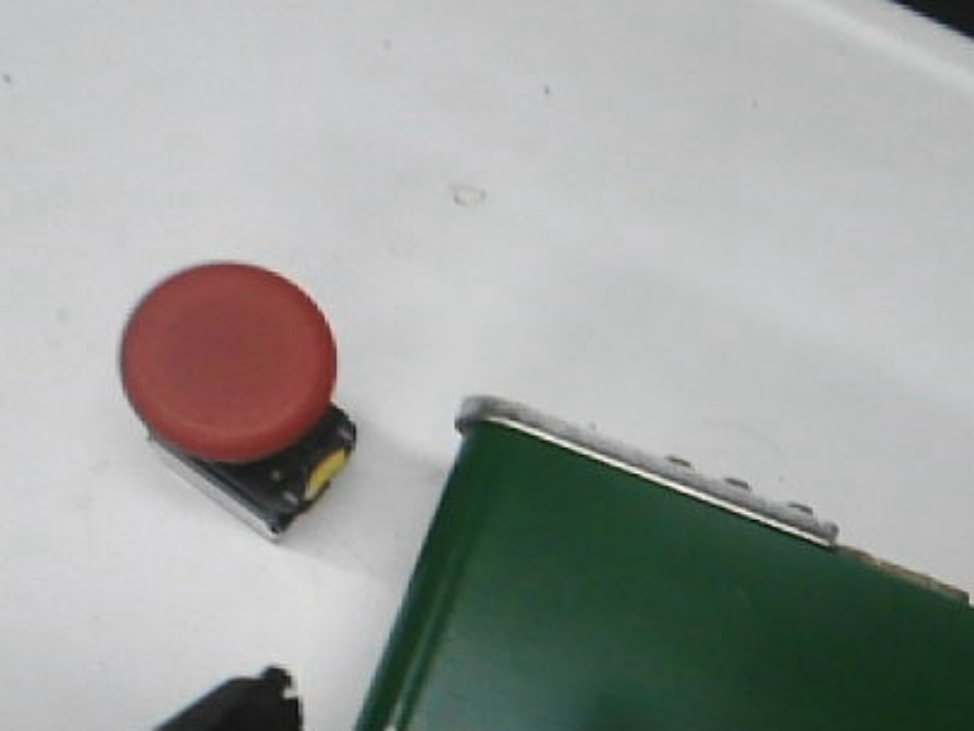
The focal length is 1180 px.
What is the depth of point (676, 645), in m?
0.236
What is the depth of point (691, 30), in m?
0.352
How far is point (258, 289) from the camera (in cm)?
22.7
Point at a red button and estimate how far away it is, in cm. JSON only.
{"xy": [227, 361], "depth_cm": 22.2}
